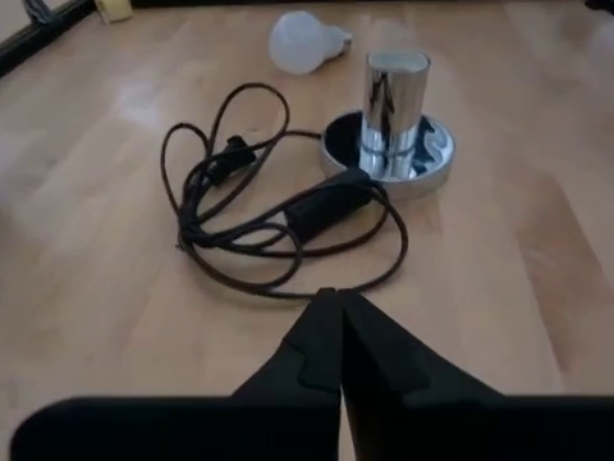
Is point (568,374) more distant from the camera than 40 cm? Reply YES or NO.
NO

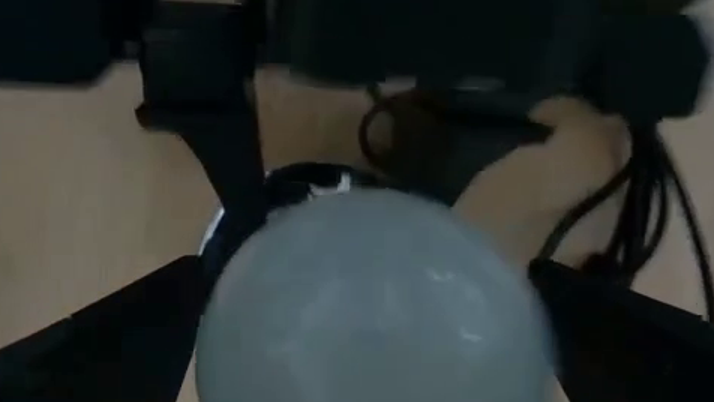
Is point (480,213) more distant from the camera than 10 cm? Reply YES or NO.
YES

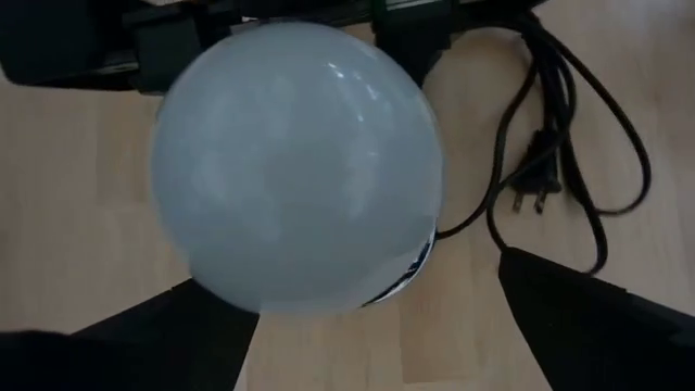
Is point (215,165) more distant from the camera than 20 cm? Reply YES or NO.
NO

